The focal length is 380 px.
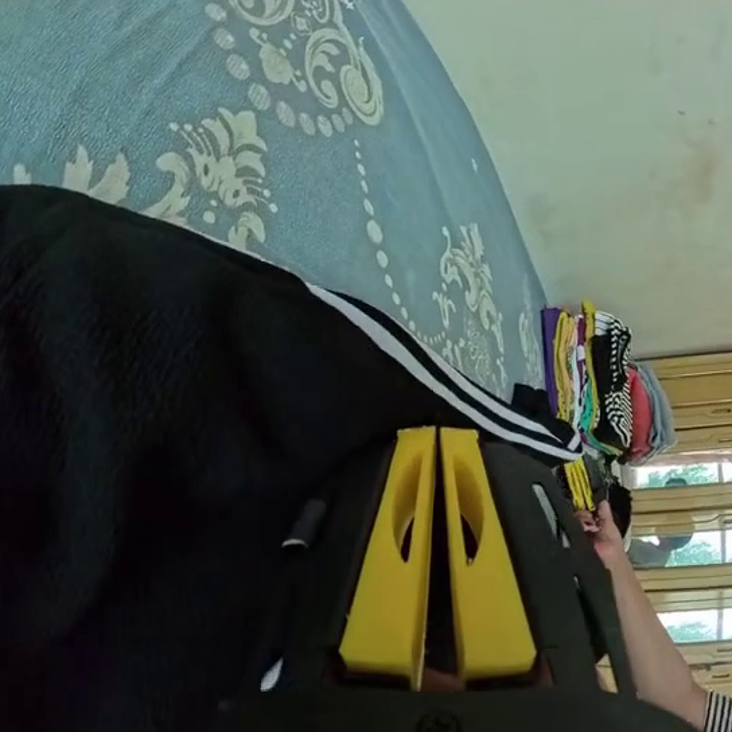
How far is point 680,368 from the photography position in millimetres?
1232

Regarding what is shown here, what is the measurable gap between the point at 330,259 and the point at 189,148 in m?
0.098

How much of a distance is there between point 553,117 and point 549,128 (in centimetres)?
2.4

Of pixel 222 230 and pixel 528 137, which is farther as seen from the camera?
pixel 528 137

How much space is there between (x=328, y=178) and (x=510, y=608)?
0.238 m

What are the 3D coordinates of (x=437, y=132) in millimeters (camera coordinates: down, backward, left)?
(-279, -406, -71)

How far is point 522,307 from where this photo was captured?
693 millimetres

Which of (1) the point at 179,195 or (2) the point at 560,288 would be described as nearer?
(1) the point at 179,195

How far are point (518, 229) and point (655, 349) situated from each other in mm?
982

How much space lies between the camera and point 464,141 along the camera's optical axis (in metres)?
0.495

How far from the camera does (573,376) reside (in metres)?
0.816

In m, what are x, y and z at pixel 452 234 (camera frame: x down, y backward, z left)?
(-0.145, -0.399, -0.089)

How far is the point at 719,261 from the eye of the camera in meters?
0.733

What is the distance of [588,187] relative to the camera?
66.0 centimetres

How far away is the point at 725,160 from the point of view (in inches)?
18.53

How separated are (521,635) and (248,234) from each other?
7.00 inches

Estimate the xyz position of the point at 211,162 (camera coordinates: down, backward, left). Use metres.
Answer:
(-0.092, -0.154, 0.070)

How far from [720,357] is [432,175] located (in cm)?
158.8

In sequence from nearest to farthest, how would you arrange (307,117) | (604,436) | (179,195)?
(179,195), (307,117), (604,436)

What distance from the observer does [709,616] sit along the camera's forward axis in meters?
0.829

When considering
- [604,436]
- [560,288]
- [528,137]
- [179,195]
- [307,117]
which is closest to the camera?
[179,195]

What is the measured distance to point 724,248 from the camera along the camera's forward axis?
0.681 metres

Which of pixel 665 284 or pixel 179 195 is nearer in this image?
pixel 179 195
